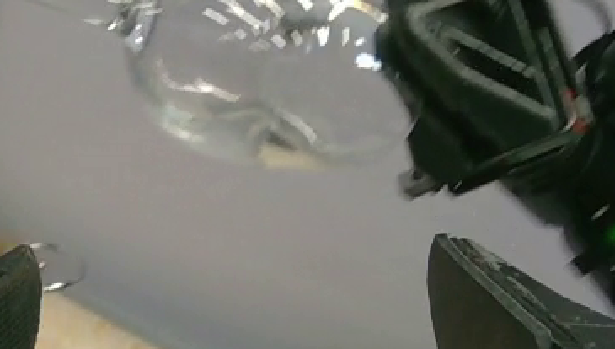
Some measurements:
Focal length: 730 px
Estimate the camera's range to the spot at pixel <54, 280>. Give it in centimeters. A rough figure will do.

Around 96 centimeters.

Compute the depth of the spot at pixel <182, 336> in camera coordinates. Give it in centimeters. A rough figure will do.

Around 90 centimeters.

Give an estimate of the distance between the spot at pixel <452, 120> and the spot at pixel <182, 336>. Give it in centimeters. A rough figure will do.

Around 70 centimeters.

Does the spot at pixel <41, 85> lie beyond 60 centimeters of the camera? True or false?

True.

